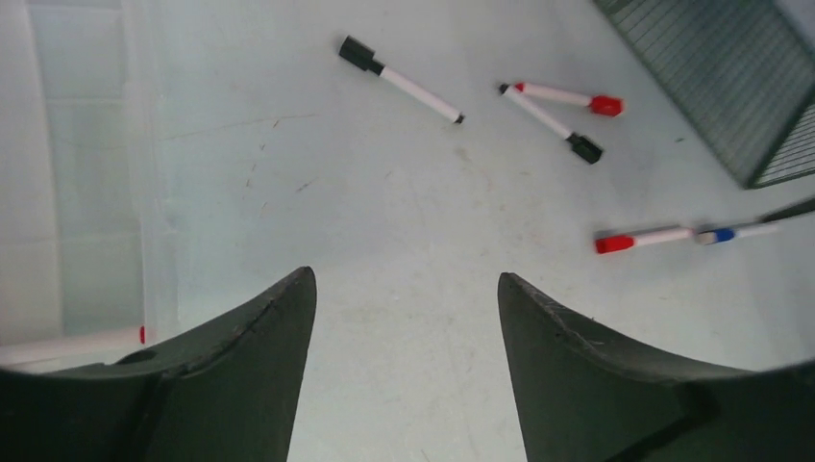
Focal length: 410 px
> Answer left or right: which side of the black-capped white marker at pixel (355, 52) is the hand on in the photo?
Right.
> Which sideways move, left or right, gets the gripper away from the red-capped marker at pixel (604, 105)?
Left.
